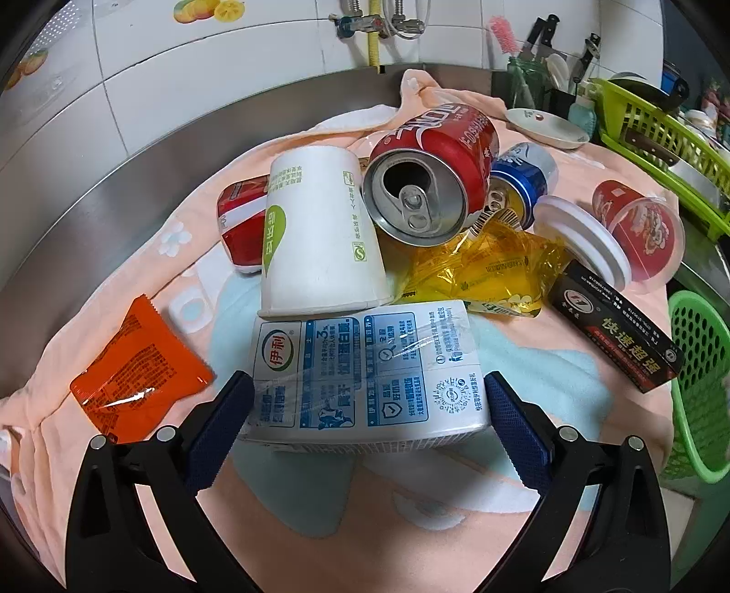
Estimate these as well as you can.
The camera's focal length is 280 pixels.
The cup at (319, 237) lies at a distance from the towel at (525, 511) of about 6.8 inches.
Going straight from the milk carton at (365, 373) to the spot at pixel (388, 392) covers 0.5 inches.
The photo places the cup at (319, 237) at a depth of 4.9 inches.
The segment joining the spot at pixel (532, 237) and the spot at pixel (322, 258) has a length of 4.9 inches.
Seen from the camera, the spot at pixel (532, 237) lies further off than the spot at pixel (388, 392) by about 1.6 inches.
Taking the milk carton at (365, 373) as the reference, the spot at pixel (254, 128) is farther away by 7.4 inches.
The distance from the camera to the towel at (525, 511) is 3.7 inches.
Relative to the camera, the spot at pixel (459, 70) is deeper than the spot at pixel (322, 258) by 13.5 inches.
